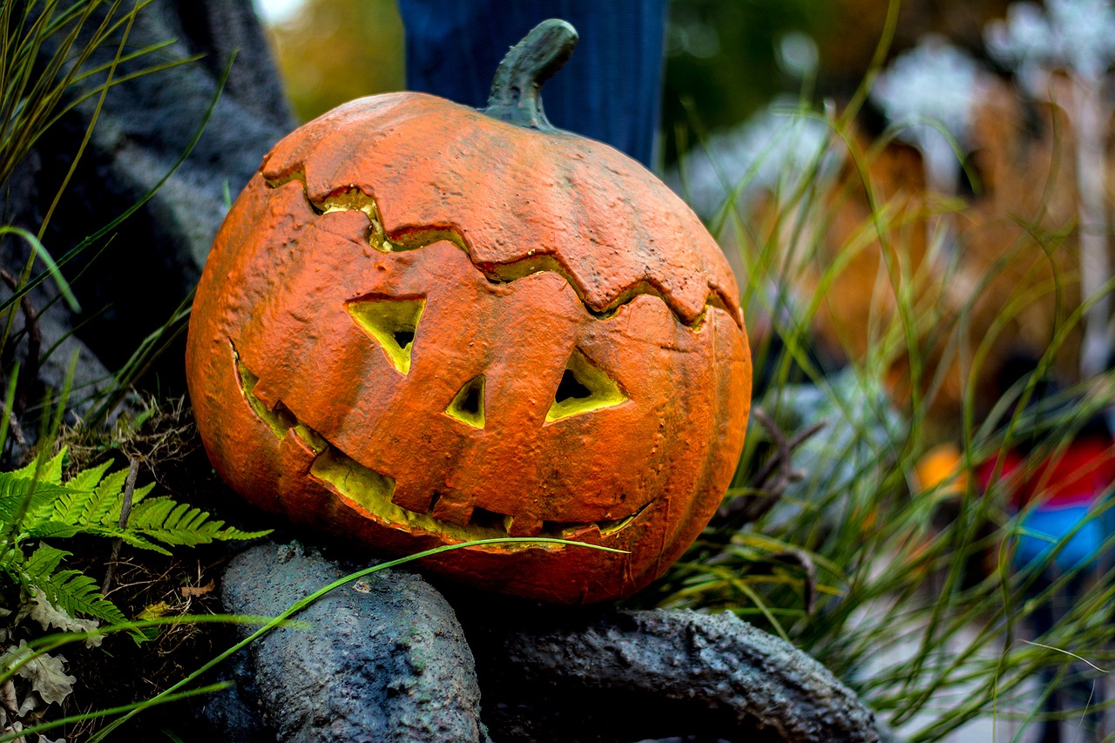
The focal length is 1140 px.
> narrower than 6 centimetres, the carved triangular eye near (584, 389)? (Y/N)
Y.
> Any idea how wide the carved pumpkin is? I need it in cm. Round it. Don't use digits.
Twenty-eight centimetres.
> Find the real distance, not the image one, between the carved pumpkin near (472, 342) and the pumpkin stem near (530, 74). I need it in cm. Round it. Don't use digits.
Nineteen centimetres.
